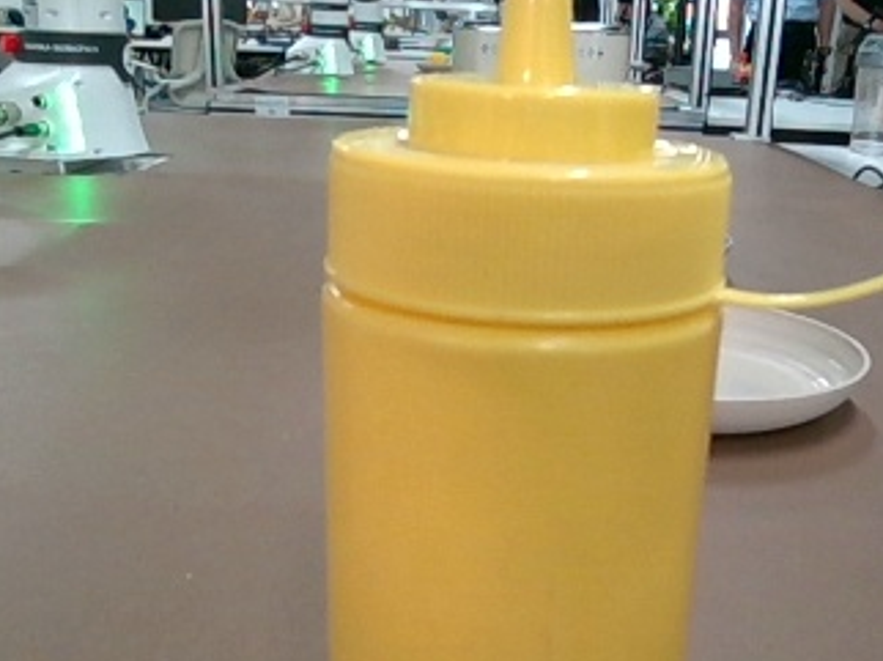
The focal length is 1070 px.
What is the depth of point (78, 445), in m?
0.463
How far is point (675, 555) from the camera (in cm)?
16.6
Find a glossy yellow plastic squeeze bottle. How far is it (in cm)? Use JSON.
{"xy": [525, 256], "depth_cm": 13.7}
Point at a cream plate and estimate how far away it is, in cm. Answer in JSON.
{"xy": [785, 366], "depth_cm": 59.5}
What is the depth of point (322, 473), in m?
0.445
